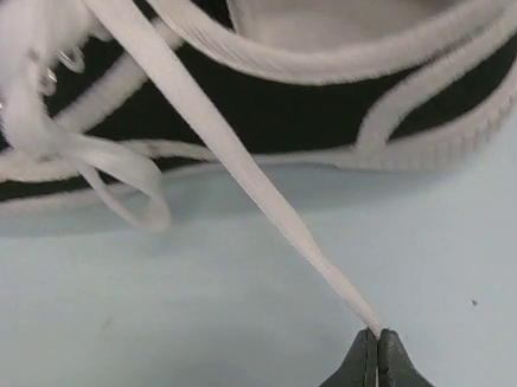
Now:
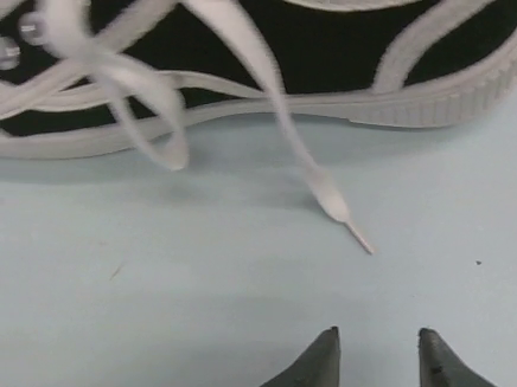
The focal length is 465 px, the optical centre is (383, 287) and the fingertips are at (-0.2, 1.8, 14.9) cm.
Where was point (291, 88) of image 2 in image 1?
[272, 149]
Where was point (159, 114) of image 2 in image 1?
[133, 185]
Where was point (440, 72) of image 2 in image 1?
[424, 128]
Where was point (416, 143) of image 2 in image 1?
[405, 183]
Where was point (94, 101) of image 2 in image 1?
[68, 172]
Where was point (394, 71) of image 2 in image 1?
[376, 132]
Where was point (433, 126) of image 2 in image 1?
[422, 170]
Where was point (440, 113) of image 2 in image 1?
[428, 160]
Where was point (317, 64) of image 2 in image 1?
[297, 129]
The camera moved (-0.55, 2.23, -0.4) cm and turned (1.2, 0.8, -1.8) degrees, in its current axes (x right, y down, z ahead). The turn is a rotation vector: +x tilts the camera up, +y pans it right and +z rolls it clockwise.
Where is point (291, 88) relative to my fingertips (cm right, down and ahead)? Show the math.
Match in image 1: (272, 149)
Lens distortion: small
With the camera's turn undone = (272, 149) rotated by (-1.2, -0.8, 1.8) degrees = (270, 156)
Shift in y = 156 - 88 = 68 px
Pixels from centre = 156 - 287 = -131 px
Depth = (focal length · move down - pixels from centre · move ahead) / shift = (465 · 2.23 - (-131) · (-0.4)) / 68 = (1036.95 - 52.4) / 68 = 984.55 / 68 = 14.5 cm
Right of the camera = (x - centre x) · depth / focal length = (291 - 383) · 14.5 / 465 = -2.9 cm
Down from the camera = (y - centre y) · depth / focal length = (88 - 287) · 14.5 / 465 = -6.2 cm
Offset = (right, down, depth) - fingertips = (-2.9, -6.2, 14.5) - (-0.2, 1.8, 14.9) = (-2.7, -8.0, -0.4) cm
Between the fingers? no
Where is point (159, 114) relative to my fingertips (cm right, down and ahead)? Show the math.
Match in image 1: (133, 185)
Lens distortion: small
With the camera's turn undone = (133, 185) rotated by (-1.2, -0.8, 1.8) degrees = (129, 187)
Shift in y = 187 - 114 = 73 px
Pixels from centre = 187 - 287 = -100 px
Depth = (focal length · move down - pixels from centre · move ahead) / shift = (465 · 2.23 - (-100) · (-0.4)) / 73 = (1036.95 - 40) / 73 = 996.95 / 73 = 13.7 cm
Right of the camera = (x - centre x) · depth / focal length = (159 - 383) · 13.7 / 465 = -6.6 cm
Down from the camera = (y - centre y) · depth / focal length = (114 - 287) · 13.7 / 465 = -5.1 cm
Offset = (right, down, depth) - fingertips = (-6.6, -5.1, 13.7) - (-0.2, 1.8, 14.9) = (-6.4, -6.9, -1.2) cm
Between the fingers? no
